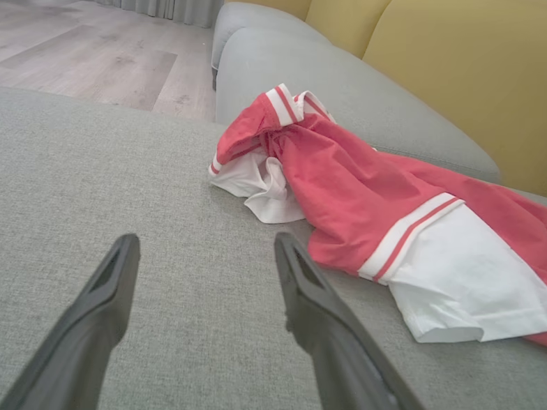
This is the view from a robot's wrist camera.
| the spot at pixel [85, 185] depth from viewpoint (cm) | 24.8 |
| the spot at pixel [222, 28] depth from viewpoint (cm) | 183.1 |
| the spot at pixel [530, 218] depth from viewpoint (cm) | 34.3 |
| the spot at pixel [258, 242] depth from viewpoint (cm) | 25.6 |
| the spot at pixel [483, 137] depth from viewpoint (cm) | 91.9 |
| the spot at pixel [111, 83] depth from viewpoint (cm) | 146.1 |
